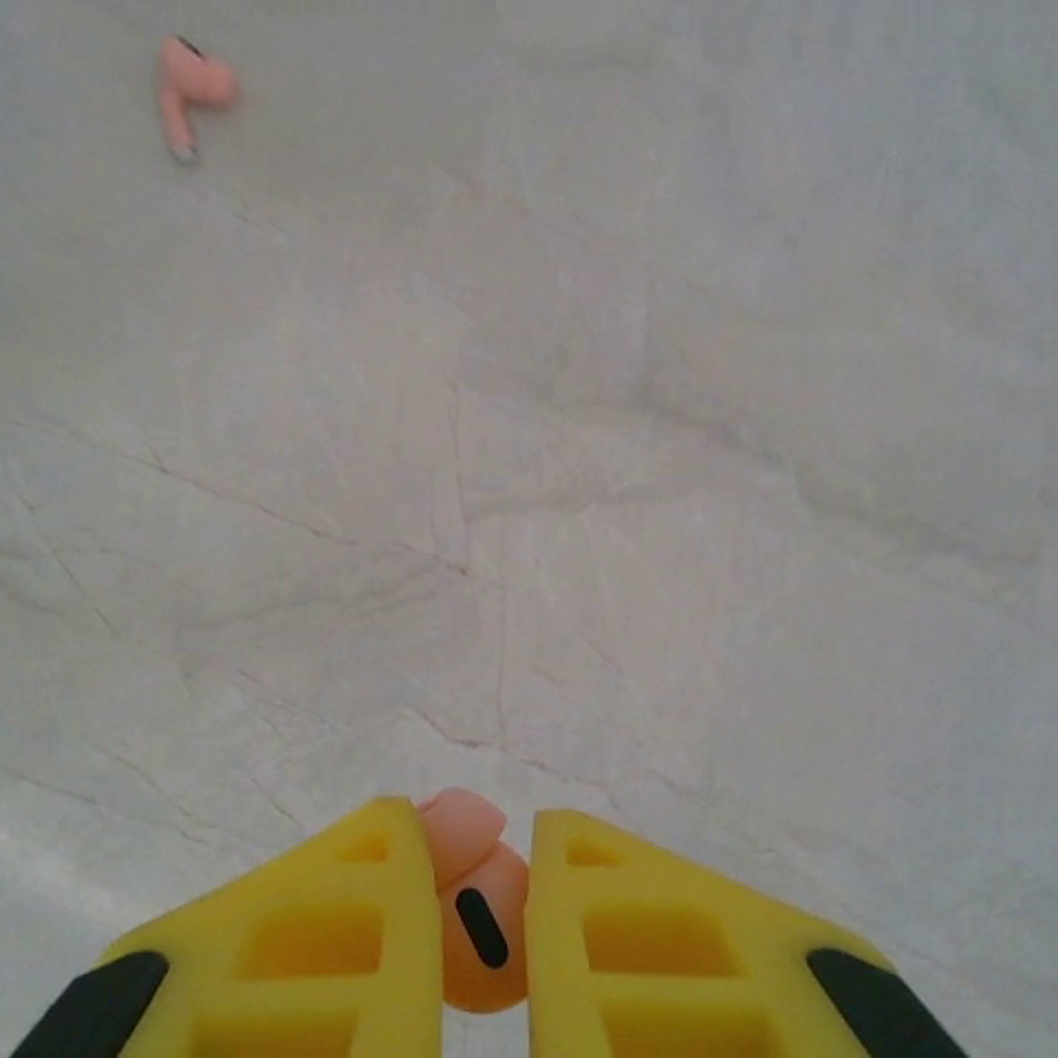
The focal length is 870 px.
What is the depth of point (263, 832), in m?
0.263
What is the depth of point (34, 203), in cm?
25.5
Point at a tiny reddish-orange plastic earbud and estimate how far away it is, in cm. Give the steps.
Location: (481, 876)
Edges: (466, 790), (496, 1011)
Size in the image = sqrt((496 - 466)^2 + (1011 - 790)^2) = 223 px
Actual size ≈ 2.2 cm
Distance = focal length * actual size / size in the image = 870 * 2.2 / 223 = 8.6 cm
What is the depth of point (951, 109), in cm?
29.8
